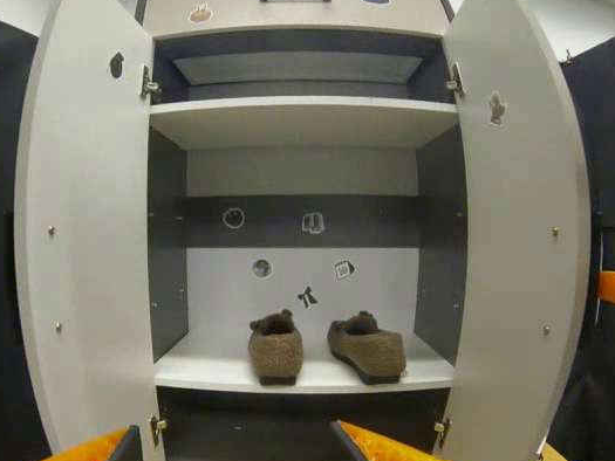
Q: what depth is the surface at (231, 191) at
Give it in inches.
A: 30.4 in.
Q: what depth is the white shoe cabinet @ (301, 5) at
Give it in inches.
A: 20.3 in.
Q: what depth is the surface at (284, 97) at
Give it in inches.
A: 20.0 in.
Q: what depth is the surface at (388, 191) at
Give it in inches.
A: 31.3 in.
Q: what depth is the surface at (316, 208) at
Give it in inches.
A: 30.9 in.
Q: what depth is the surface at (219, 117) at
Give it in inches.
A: 21.7 in.
